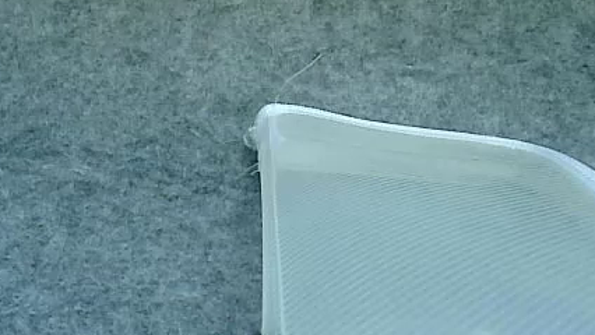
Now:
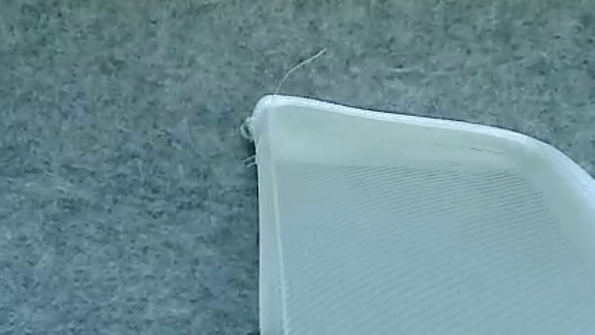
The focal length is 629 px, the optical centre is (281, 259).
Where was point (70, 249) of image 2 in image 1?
[83, 230]
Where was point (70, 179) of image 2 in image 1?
[88, 162]
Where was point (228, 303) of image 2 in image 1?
[240, 288]
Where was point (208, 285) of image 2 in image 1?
[221, 269]
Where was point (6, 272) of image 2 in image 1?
[15, 252]
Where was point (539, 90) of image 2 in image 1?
[544, 89]
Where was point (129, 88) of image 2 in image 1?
[151, 78]
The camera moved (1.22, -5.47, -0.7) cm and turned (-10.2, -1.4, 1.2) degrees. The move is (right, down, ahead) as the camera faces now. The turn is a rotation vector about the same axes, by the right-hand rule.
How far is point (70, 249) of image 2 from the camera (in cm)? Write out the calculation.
In image 1: (83, 230)
Lens distortion: small
Without the rotation = (83, 230) rotated by (10.2, 1.4, -1.2) degrees = (94, 120)
Shift in y = 120 - 249 = -129 px
Pixels from centre = 120 - 259 = -139 px
Depth = (focal length × move down - pixels from centre × move ahead) / shift = (629 × (-5.47) - (-139) × (-0.7)) / (-129) = (-3440.63 - 97.3) / (-129) = -3537.93 / (-129) = 27.4 cm
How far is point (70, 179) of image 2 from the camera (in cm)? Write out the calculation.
In image 1: (88, 162)
Lens distortion: small
Without the rotation = (88, 162) rotated by (10.2, 1.4, -1.2) degrees = (93, 48)
Shift in y = 48 - 179 = -131 px
Pixels from centre = 48 - 259 = -211 px
Depth = (focal length × move down - pixels from centre × move ahead) / shift = (629 × (-5.47) - (-211) × (-0.7)) / (-131) = (-3440.63 - 147.7) / (-131) = -3588.33 / (-131) = 27.4 cm
